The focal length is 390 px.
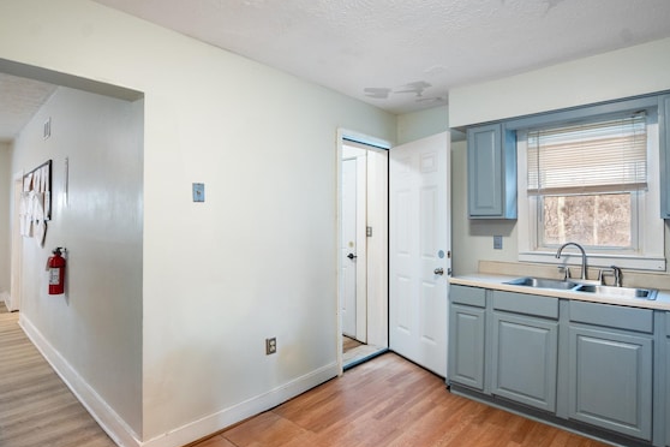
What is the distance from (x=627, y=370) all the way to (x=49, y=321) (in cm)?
465

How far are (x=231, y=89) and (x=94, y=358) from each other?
2.10 m

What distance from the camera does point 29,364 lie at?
355 cm

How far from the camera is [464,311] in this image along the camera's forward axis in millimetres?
3014

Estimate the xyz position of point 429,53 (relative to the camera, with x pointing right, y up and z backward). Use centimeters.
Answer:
(63, 114, -257)

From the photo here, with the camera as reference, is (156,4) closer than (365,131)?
Yes

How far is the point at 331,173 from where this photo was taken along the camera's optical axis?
3.26 metres

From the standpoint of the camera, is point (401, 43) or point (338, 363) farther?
point (338, 363)

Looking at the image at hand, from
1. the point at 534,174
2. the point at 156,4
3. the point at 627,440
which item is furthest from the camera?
the point at 534,174

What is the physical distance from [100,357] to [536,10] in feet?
11.1

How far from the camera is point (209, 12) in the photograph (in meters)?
2.03

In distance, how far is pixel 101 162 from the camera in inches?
102

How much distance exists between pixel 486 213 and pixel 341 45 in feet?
5.73

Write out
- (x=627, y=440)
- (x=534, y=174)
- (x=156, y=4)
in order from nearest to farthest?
(x=156, y=4) < (x=627, y=440) < (x=534, y=174)

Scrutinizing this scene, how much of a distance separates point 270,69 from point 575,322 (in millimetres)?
2659

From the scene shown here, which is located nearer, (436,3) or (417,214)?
(436,3)

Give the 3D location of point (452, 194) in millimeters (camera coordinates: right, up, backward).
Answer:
(1109, 282, -3681)

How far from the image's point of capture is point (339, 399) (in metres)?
2.92

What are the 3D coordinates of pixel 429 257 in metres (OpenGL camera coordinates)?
(0.84, -0.30, -3.47)

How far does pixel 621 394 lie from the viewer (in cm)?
231

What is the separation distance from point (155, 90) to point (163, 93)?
0.16ft

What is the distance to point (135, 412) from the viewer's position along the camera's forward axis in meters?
2.18

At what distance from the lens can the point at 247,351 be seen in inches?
104
